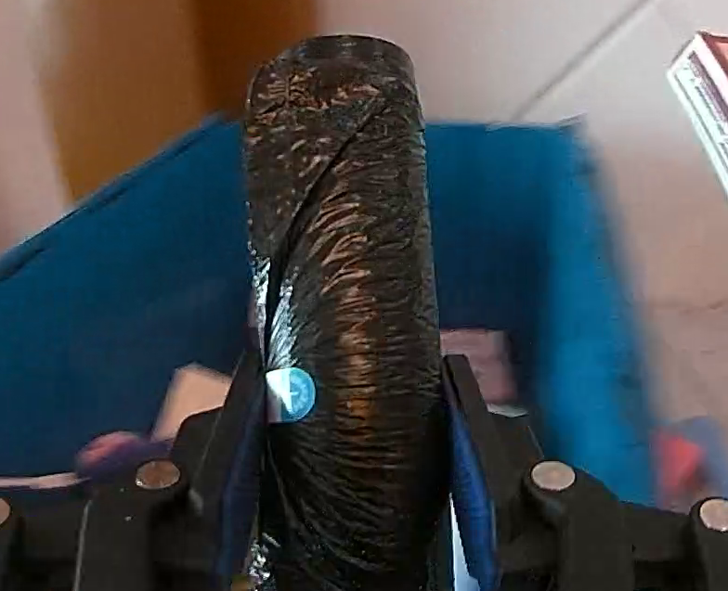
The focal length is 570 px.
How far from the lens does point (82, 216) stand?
0.42 m

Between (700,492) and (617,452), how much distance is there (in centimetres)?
36.4

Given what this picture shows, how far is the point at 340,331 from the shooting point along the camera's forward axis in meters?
0.10

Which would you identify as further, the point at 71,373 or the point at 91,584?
the point at 71,373

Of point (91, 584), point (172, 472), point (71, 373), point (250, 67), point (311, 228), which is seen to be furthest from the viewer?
point (250, 67)

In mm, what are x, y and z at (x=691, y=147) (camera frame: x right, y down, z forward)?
(435, -183, 646)

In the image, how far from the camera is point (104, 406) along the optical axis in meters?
0.45

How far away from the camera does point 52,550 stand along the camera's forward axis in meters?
0.07

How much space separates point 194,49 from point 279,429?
0.64m

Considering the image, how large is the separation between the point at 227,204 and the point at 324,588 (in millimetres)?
576

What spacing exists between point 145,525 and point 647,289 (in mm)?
833

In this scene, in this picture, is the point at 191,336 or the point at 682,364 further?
the point at 682,364

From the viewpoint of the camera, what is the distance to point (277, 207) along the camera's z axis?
0.362 ft

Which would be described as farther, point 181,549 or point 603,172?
point 603,172

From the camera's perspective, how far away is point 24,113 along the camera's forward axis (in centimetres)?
96.7

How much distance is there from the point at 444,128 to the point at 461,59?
17.2 centimetres

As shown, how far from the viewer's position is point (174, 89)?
25.51 inches

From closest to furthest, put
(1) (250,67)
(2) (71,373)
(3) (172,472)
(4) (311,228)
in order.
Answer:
1. (3) (172,472)
2. (4) (311,228)
3. (2) (71,373)
4. (1) (250,67)

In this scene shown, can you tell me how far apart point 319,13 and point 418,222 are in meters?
0.69

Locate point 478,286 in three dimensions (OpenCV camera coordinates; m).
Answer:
(0.133, -0.009, 0.656)

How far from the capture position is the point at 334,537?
3.77 inches

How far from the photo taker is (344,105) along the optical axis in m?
0.11

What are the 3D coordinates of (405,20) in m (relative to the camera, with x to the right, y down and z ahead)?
(0.055, -0.352, 0.673)
